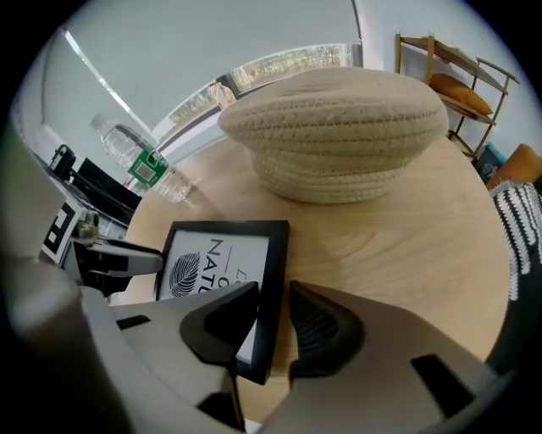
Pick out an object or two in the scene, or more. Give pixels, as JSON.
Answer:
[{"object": "woven straw dome", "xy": [334, 135]}]

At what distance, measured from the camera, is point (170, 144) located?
1071 mm

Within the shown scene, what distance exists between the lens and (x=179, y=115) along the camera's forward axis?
89.3 centimetres

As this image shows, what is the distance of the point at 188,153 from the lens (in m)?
0.929

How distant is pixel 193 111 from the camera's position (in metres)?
0.929

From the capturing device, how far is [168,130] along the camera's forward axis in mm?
963

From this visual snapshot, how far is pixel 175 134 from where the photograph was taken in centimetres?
103.8
